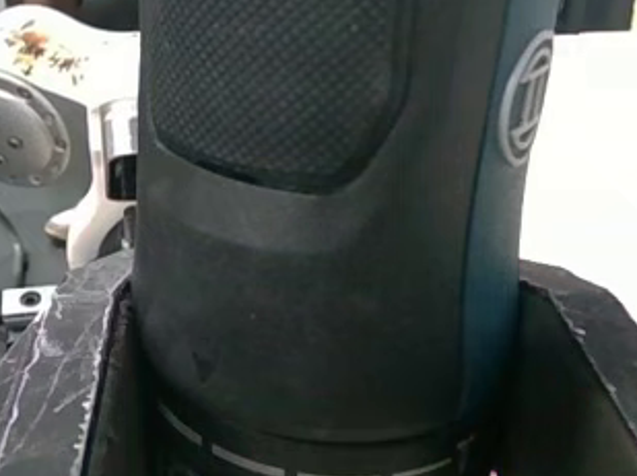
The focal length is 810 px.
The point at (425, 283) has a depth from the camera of 6.8 centimetres.
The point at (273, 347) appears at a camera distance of 6.9 centimetres.
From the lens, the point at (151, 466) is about 8.5 centimetres away.
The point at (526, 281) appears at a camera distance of 8.2 centimetres.
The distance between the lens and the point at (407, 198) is 6.4 centimetres.
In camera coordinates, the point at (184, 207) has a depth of 6.9 centimetres.
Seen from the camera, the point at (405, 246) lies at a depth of 6.6 centimetres.
